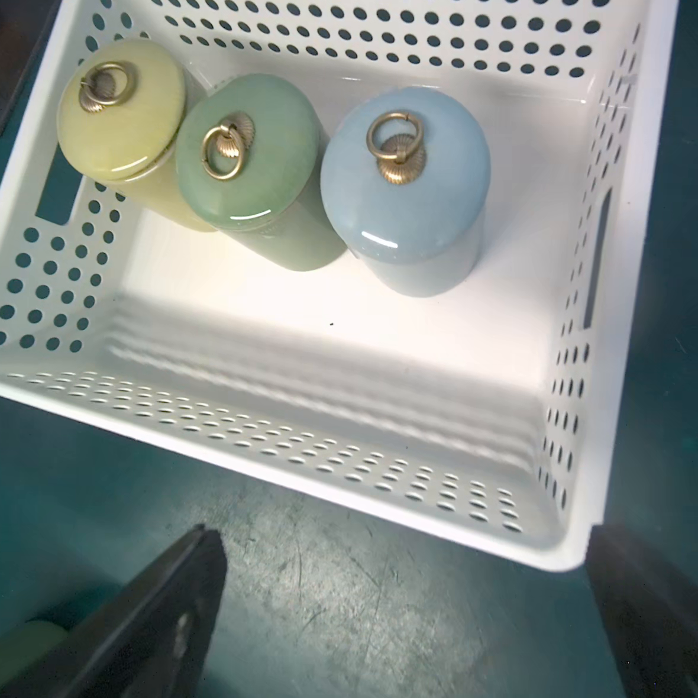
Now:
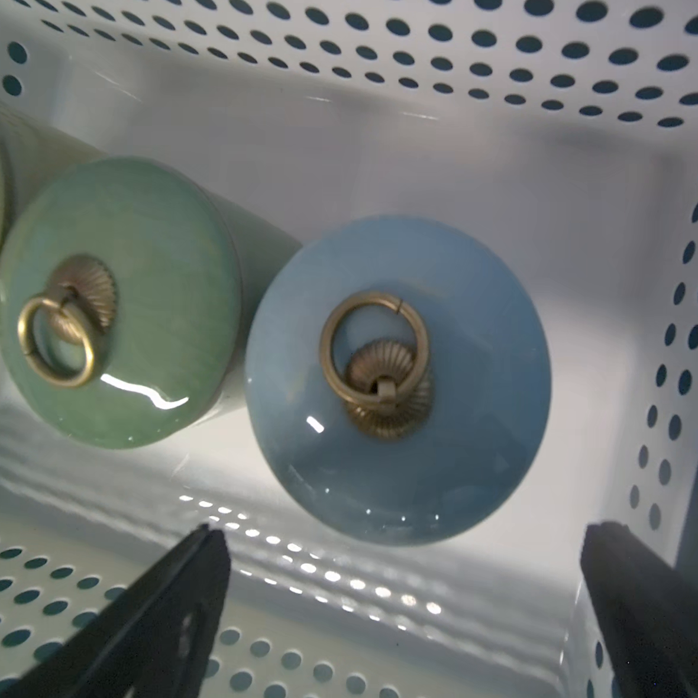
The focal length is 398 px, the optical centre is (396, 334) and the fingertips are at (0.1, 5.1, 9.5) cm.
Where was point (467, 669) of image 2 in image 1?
[459, 460]
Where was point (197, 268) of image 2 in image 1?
[298, 117]
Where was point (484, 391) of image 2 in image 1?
[452, 158]
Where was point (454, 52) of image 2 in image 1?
[440, 31]
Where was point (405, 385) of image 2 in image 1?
[410, 149]
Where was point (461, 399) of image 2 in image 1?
[439, 164]
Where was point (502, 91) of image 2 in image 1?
[472, 59]
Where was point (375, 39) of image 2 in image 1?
[394, 27]
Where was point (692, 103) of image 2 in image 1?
[584, 55]
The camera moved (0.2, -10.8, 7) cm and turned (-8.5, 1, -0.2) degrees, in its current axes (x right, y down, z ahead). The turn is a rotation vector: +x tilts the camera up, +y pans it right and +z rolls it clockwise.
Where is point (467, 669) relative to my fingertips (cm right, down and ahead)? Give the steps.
Match in image 1: (459, 460)
Lens distortion: small
With the camera's turn undone = (459, 460) rotated by (8.5, -1, 0.2) degrees = (450, 397)
Parallax in y = 397 − 669 = -272 px
Pixels from centre = 397 − 334 = 63 px
Depth = (focal length × move down − pixels from centre × move ahead) ÷ parallax = (398 × (-10.8) − 63 × 7) ÷ (-272) = (-4298.4 − 441) ÷ (-272) = -4739.4 ÷ (-272) = 17.4 cm
Right of the camera ≈ 3.1 cm
Down from the camera ≈ 13.7 cm
From the fingertips = (right, down, depth) − fingertips = (3.1, 13.7, 17.4) − (0.1, 5.1, 9.5) = (3.0, 8.6, 7.9) cm
Between the fingers? no
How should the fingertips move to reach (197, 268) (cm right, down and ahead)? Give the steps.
Match in image 1: (298, 117)
Lens distortion: small, but non-square pixels can throw off triangulation
Estimated depth ≈ 10.5 cm
Right of the camera = (x − centre x) × depth ÷ focal length = (197 − 396) × 10.5 ÷ 398 = -5.2 cm
Down from the camera = (y − centre y) × depth ÷ focal length = (268 − 334) × 10.5 ÷ 398 = -1.7 cm
From the fingertips = (right, down, depth) − fingertips = (-5.2, -1.7, 10.5) − (0.1, 5.1, 9.5) = (-5.3, -6.8, 1.0) cm
Between the fingers? no
